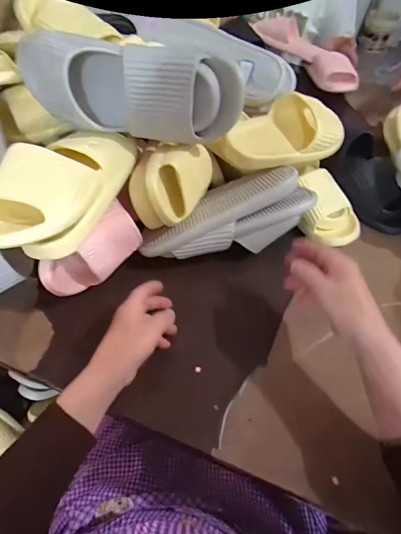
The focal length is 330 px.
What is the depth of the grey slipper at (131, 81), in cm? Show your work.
Opposite edges: (20, 76), (243, 103)
Physical size across the line of sight ≈ 28.5 cm
Apparent size = √((243 - 20)² + (103 - 76)²) = 225 px
Depth = focal length × physical size / apparent size = 330 × 28.5 / 225 = 41.8 cm
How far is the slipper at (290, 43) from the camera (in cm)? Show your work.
Opposite edges: (267, 18), (354, 90)
Physical size across the line of sight ≈ 28.6 cm
Apparent size = √((354 - 267)² + (90 - 18)²) = 113 px
Depth = focal length × physical size / apparent size = 330 × 28.6 / 113 = 83.5 cm
